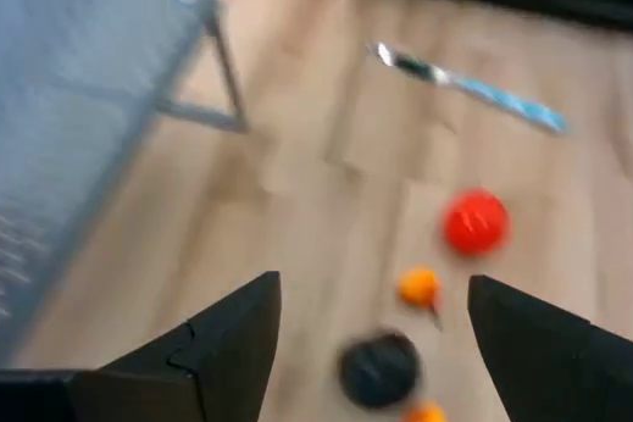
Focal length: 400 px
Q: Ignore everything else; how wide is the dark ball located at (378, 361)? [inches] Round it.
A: I'd put it at 2 inches.
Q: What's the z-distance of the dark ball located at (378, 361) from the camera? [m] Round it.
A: 0.25 meters from the camera.
